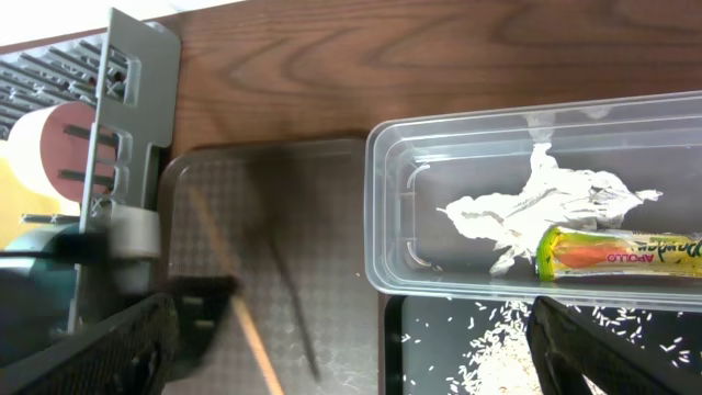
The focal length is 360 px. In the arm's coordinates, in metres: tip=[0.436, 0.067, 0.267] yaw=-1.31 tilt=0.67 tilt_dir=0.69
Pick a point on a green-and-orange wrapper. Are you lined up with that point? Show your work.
Green-and-orange wrapper: at (578, 252)
Where the gripper would land if lowered vertically: (424, 283)
Offset right in the picture ≈ 0.118 m
Offset up in the picture ≈ 0.022 m
Picture right, in the arm's axes = (cos(yaw), sin(yaw)) = (cos(-1.31), sin(-1.31)) = (0.258, -0.966)
Picture up, in the arm's axes = (-sin(yaw), cos(yaw)) = (0.966, 0.258)
Move = offset right × picture right + offset up × picture up = 0.118 × (0.258, -0.966) + 0.022 × (0.966, 0.258) = (0.052, -0.108) m
Target = tip + move = (0.436, 0.067) + (0.052, -0.108) = (0.488, -0.041) m
Distance to move = √(0.052² + (-0.108)²) = 0.120 m
Lined up (within 0.02 m)? 0.120 ≥ 0.02, so no
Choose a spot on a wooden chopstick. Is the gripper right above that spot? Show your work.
Wooden chopstick: at (225, 258)
Where the gripper would land if lowered vertically: (424, 283)
Offset right in the picture ≈ -0.243 m
Offset up in the picture ≈ 0.015 m
Picture right, in the arm's axes = (cos(yaw), sin(yaw)) = (cos(-1.31), sin(-1.31)) = (0.258, -0.966)
Picture up, in the arm's axes = (-sin(yaw), cos(yaw)) = (0.966, 0.258)
Move = offset right × picture right + offset up × picture up = -0.243 × (0.258, -0.966) + 0.015 × (0.966, 0.258) = (-0.048, 0.239) m
Target = tip + move = (0.436, 0.067) + (-0.048, 0.239) = (0.388, 0.306) m
Distance to move = √((-0.048)² + 0.239²) = 0.244 m
Lined up (within 0.02 m)? 0.244 ≥ 0.02, so no
